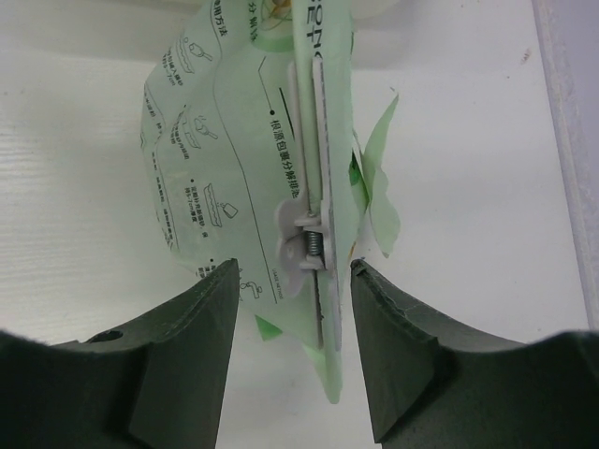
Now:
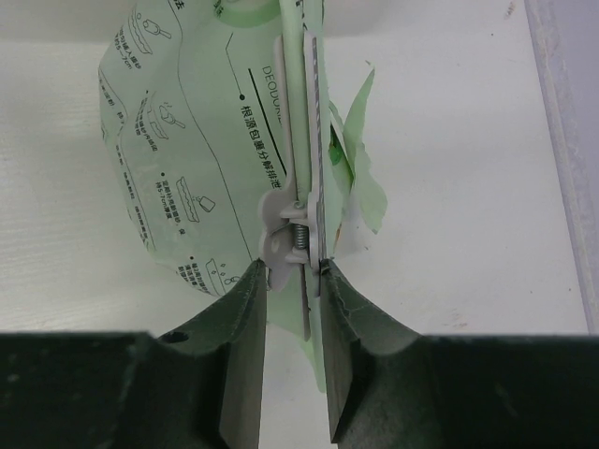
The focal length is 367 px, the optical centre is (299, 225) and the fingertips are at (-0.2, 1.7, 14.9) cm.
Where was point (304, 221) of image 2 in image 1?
[318, 228]
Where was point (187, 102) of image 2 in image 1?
[220, 116]
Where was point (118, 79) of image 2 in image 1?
[161, 93]
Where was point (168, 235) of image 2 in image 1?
[192, 237]
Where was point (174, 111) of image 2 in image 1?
[208, 124]
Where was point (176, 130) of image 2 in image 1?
[208, 140]
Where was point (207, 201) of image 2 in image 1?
[230, 208]
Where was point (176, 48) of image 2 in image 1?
[214, 68]
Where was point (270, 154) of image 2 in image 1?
[293, 165]
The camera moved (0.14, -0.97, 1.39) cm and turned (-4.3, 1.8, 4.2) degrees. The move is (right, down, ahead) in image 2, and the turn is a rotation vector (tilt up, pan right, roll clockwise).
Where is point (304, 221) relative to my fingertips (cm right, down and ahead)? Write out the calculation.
Same point in image 1: (318, 228)
Lens distortion: small
Without the rotation = (318, 228) rotated by (4.3, -1.8, -4.2) degrees = (306, 199)
Parallax in y = 199 - 221 = -22 px
Pixels from centre = 199 - 225 = -26 px
Depth = (focal length * move down - pixels from centre * move ahead) / parallax = (367 * (-0.97) - (-26) * 1.39) / (-22) = (-355.99 - (-36.14)) / (-22) = -319.85 / (-22) = 14.5 cm
Right of the camera = (x - centre x) * depth / focal length = (304 - 299) * 14.5 / 367 = 0.2 cm
Down from the camera = (y - centre y) * depth / focal length = (221 - 225) * 14.5 / 367 = -0.2 cm
Offset = (right, down, depth) - fingertips = (0.2, -0.2, 14.5) - (-0.2, 1.7, 14.9) = (0.4, -1.9, -0.4) cm
Between the fingers? maybe
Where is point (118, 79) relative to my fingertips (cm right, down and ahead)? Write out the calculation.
Same point in image 1: (161, 93)
Lens distortion: small
Without the rotation = (161, 93) rotated by (4.3, -1.8, -4.2) degrees = (133, 71)
Parallax in x = 133 - 118 = 15 px
Pixels from centre = 133 - 299 = -166 px
Depth = (focal length * move right - pixels from centre * move ahead) / parallax = (367 * 0.14 - (-166) * 1.39) / 15 = (51.38 - (-230.74)) / 15 = 282.12 / 15 = 18.8 cm
Right of the camera ≈ -9.4 cm
Down from the camera ≈ -7.6 cm
Offset = (right, down, depth) - fingertips = (-9.4, -7.6, 18.8) - (-0.2, 1.7, 14.9) = (-9.2, -9.3, 3.9) cm
Between the fingers? no
